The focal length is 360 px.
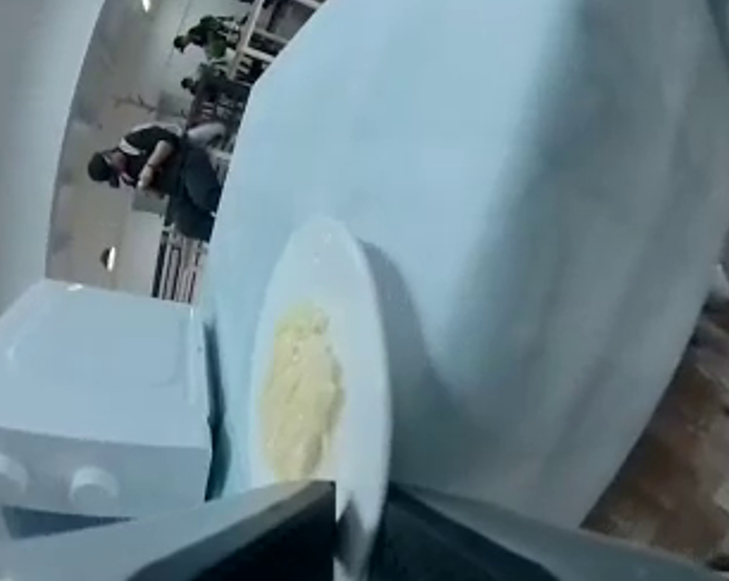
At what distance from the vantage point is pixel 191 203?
2334 mm

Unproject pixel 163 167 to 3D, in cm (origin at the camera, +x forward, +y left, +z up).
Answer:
(229.6, 143.3, 88.7)

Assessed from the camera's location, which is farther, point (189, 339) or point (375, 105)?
point (189, 339)

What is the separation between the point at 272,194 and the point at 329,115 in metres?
0.117

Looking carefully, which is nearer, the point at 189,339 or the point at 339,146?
the point at 339,146

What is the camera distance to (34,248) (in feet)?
9.073

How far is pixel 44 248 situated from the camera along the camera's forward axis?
2.810 meters

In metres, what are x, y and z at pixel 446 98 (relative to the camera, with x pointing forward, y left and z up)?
(0.106, -0.026, 0.061)

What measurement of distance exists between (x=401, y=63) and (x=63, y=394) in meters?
0.345

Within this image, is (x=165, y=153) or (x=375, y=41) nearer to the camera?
(x=375, y=41)

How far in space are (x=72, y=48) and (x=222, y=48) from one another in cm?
145.5

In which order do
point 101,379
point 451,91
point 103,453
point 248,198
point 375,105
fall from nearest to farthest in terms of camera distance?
point 451,91 < point 375,105 < point 103,453 < point 101,379 < point 248,198

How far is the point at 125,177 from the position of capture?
2.262 m

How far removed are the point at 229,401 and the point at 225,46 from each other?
4.002 m

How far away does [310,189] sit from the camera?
20.6 centimetres

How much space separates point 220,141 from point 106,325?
9.537ft

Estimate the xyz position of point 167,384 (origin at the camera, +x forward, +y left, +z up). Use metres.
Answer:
(0.317, 0.192, -0.092)

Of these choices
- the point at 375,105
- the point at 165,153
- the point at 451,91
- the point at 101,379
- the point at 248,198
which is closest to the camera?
the point at 451,91

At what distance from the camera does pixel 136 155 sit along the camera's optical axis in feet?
7.344

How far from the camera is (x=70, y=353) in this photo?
11.63 inches

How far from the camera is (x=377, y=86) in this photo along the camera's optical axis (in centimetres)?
15.0

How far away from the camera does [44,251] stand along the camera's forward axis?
2.815m

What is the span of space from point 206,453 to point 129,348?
0.556 feet
